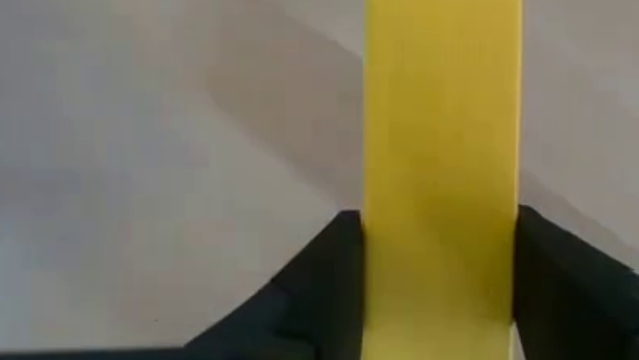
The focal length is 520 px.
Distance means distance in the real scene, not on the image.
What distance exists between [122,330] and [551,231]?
0.18m

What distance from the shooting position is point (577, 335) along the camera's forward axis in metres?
0.07

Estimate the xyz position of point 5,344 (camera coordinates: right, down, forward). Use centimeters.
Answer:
(-13.0, 6.8, 23.7)

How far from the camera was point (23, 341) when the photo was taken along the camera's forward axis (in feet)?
0.77

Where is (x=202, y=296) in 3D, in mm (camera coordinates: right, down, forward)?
(-44, 44, 207)

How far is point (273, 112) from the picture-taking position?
20.3 cm

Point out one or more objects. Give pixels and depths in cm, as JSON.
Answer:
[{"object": "oblong yellow block", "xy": [444, 149], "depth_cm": 9.1}]

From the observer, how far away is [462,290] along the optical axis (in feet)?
0.30

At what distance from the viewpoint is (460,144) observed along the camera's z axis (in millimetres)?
90

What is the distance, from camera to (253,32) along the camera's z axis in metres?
0.21

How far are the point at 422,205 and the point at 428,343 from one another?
0.03 metres

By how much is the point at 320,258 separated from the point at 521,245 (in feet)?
0.12

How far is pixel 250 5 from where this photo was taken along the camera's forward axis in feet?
0.69

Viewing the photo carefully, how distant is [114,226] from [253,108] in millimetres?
76

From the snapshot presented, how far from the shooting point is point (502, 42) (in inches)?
3.44

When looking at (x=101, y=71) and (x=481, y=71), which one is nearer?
(x=481, y=71)

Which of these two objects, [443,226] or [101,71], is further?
[101,71]

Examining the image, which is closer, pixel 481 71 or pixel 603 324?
pixel 603 324
